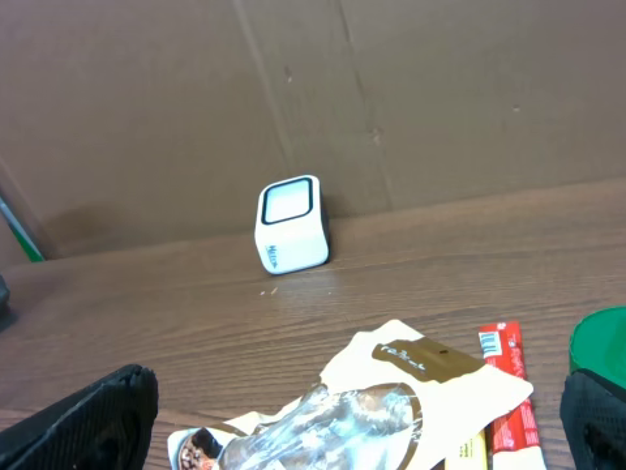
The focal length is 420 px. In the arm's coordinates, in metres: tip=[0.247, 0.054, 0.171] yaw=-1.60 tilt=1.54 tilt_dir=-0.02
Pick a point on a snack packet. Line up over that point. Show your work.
Snack packet: pixel (407, 396)
Where the gripper would land: below the image
Error right in the image ≈ -0.010 m
Error up in the image ≈ 0.138 m
Image right, in the arm's axes = (cos(yaw), sin(yaw)) = (cos(-1.60), sin(-1.60)) = (-0.029, -1.000)
Image up, in the arm's axes = (-sin(yaw), cos(yaw)) = (1.000, -0.029)
Move = error right × image right + error up × image up = -0.010 × (-0.029, -1.000) + 0.138 × (1.000, -0.029) = (0.138, 0.006) m
Target = tip + move = (0.247, 0.054) + (0.138, 0.006) = (0.385, 0.060) m
Length of the move = √(0.138² + 0.006²) = 0.138 m
Lined up before moving (within 0.02 m)? 0.138 ≥ 0.02, so no
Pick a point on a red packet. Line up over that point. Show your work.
Red packet: pixel (514, 432)
Where the gripper would land: below the image
Error right in the image ≈ 0.052 m
Error up in the image ≈ 0.110 m
Image right, in the arm's axes = (cos(yaw), sin(yaw)) = (cos(-1.60), sin(-1.60)) = (-0.029, -1.000)
Image up, in the arm's axes = (-sin(yaw), cos(yaw)) = (1.000, -0.029)
Move = error right × image right + error up × image up = 0.052 × (-0.029, -1.000) + 0.110 × (1.000, -0.029) = (0.108, -0.055) m
Target = tip + move = (0.247, 0.054) + (0.108, -0.055) = (0.355, -0.001) m
Length of the move = √(0.108² + (-0.055)²) = 0.121 m
Lined up before moving (within 0.02 m)? 0.121 ≥ 0.02, so no
